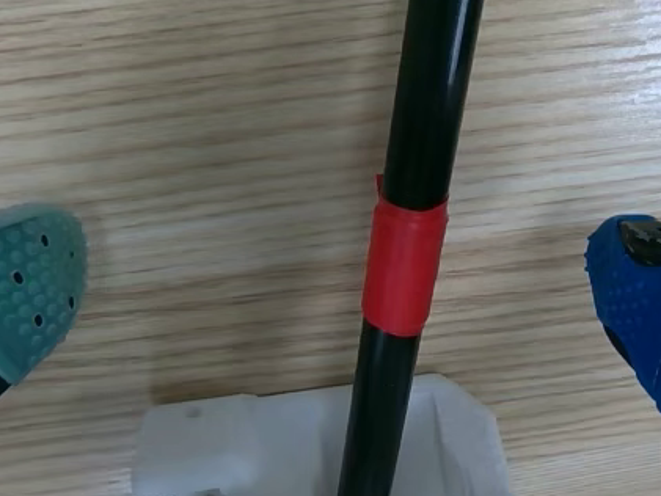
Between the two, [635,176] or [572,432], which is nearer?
[635,176]

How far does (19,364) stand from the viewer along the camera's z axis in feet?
0.337

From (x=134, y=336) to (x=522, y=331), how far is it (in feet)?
0.322

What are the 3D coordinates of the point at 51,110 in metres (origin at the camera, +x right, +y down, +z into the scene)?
(-0.054, -0.027, 0.123)

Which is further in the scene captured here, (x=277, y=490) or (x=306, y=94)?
(x=277, y=490)

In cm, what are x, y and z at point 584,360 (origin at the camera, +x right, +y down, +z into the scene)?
(7.1, 3.2, 16.8)

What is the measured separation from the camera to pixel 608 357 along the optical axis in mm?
168

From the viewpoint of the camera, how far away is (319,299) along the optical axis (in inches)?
5.96

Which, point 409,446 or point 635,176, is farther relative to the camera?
point 409,446

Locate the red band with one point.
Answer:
(402,261)

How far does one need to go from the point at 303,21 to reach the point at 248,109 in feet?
0.068

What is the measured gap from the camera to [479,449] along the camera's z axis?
0.151m

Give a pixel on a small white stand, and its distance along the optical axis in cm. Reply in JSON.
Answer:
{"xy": [203, 460], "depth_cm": 14.9}

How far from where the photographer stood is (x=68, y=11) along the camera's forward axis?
0.371ft

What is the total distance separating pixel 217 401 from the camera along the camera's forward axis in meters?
0.163

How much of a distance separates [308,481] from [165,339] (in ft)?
0.159

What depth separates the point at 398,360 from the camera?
0.122 m

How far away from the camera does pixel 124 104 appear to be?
4.83 inches

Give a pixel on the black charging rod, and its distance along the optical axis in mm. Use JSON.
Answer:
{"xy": [423, 76], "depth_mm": 98}

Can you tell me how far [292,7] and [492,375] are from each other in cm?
11.1
